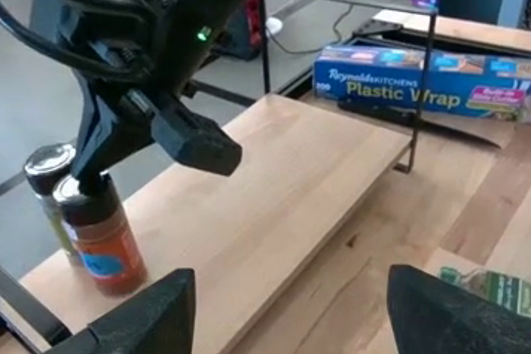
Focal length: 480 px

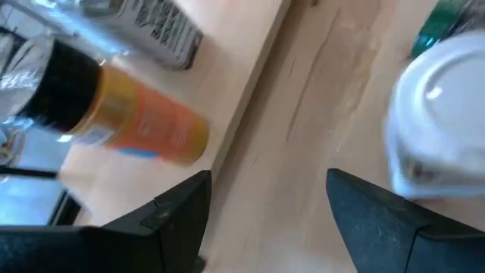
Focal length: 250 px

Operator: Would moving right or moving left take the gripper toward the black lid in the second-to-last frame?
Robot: left
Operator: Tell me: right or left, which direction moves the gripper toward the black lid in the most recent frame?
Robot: left
